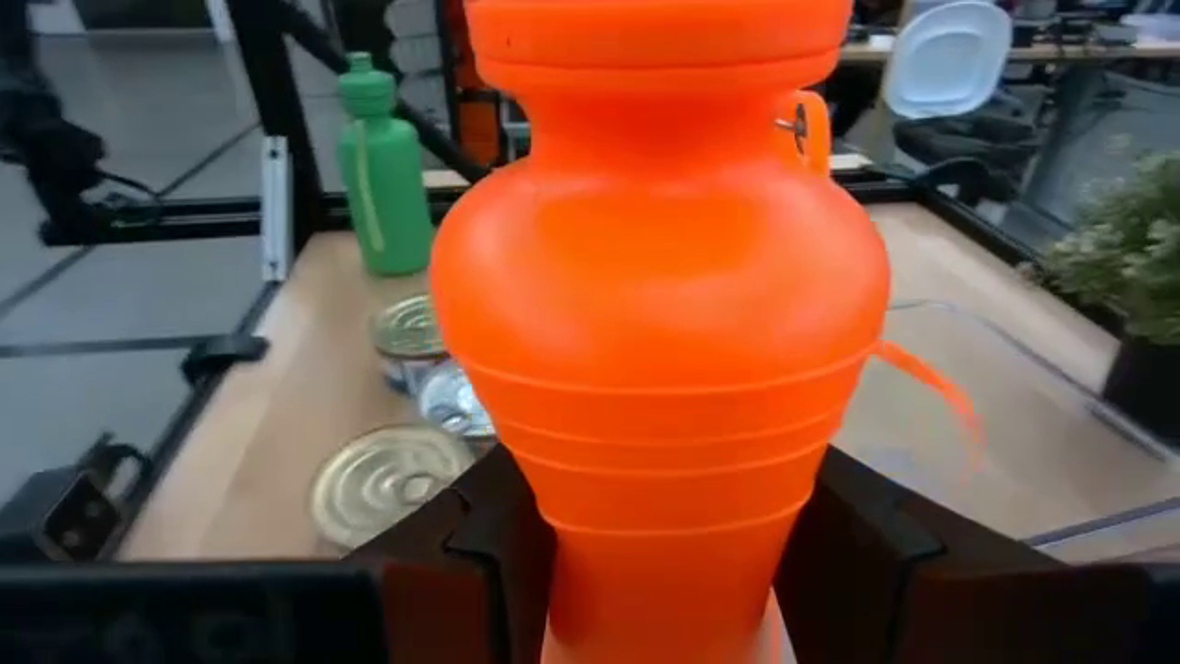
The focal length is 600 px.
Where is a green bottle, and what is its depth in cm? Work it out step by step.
Pixel: (378, 154)
Endpoints: (361, 54), (400, 274)
Size in pixels = √((400 − 361)² + (274 − 54)²) = 223 px
Actual size ≈ 19.1 cm
Depth = focal length × actual size / size in pixels = 600 × 19.1 / 223 = 51.4 cm
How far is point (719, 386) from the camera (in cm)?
6.0
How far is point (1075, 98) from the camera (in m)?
2.390
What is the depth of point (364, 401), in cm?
42.8
